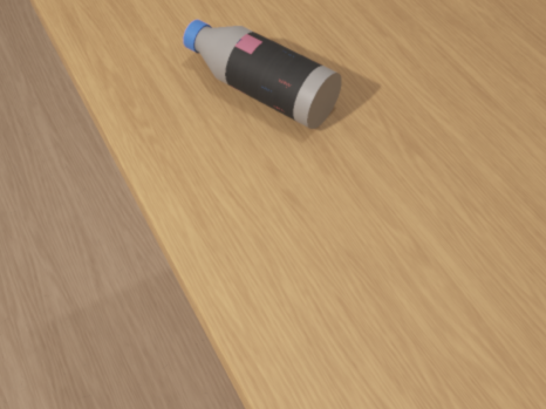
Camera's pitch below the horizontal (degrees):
53 degrees
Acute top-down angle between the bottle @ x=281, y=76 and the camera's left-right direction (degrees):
36 degrees
